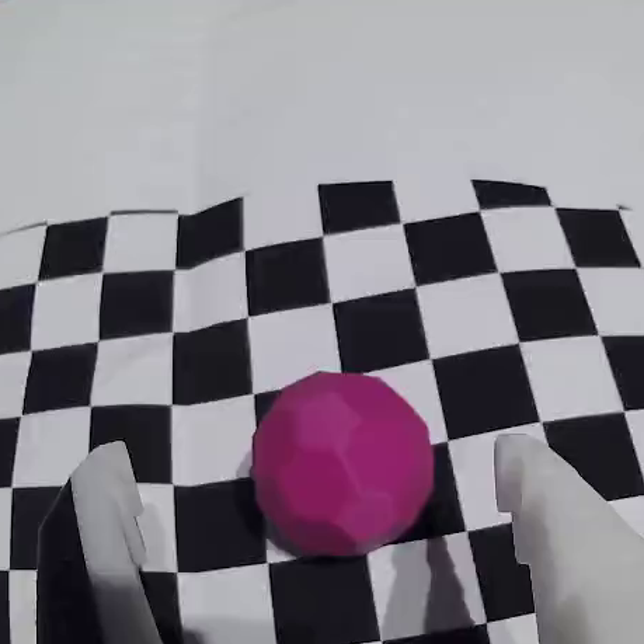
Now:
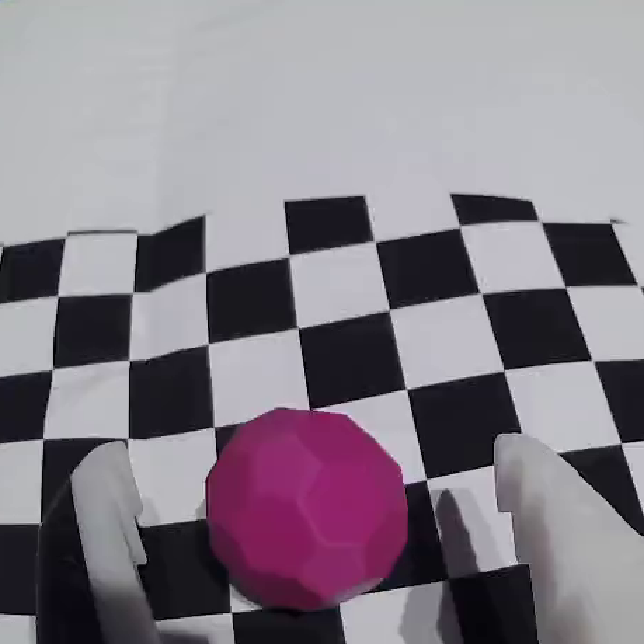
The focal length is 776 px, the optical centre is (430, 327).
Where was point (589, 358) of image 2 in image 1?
[596, 333]
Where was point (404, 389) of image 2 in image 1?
[429, 358]
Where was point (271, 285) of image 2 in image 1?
[306, 263]
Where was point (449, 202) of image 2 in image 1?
[470, 187]
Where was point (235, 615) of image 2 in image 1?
[271, 565]
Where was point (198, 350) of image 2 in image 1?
[238, 322]
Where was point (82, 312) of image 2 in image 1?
[126, 287]
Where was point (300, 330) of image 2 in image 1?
[334, 304]
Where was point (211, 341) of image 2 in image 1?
[250, 314]
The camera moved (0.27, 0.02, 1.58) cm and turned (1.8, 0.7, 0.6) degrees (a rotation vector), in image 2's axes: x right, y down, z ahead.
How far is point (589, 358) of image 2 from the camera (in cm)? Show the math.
Match in image 1: (596, 333)
Lens distortion: small
With the camera's turn undone = (596, 333) rotated by (-1.8, -0.7, -0.6) degrees = (586, 356)
Parallax in x = 586 - 589 = -3 px, too small to triangulate
Estimated depth ≈ 16.1 cm
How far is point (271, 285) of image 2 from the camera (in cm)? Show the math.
Match in image 1: (306, 263)
Lens distortion: small
With the camera's turn undone = (306, 263) rotated by (-1.8, -0.7, -0.6) degrees = (296, 289)
Parallax in x = 296 - 271 = 25 px
Pixels from centre = 296 - 430 = -134 px
Depth = (focal length × move right - pixels from centre × move ahead) / parallax = (776 × 0.27 - (-134) × 1.58) / 25 = (209.52 - (-211.72)) / 25 = 421.24 / 25 = 16.8 cm
